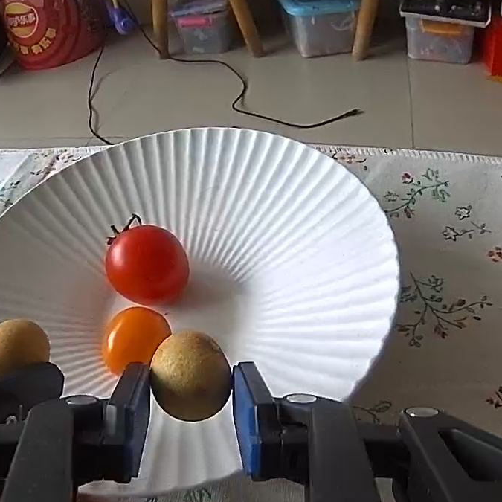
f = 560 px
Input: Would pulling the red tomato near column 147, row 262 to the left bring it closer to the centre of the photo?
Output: No
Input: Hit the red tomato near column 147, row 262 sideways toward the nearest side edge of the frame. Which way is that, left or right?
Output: Left
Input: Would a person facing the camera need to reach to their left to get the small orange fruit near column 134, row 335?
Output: No
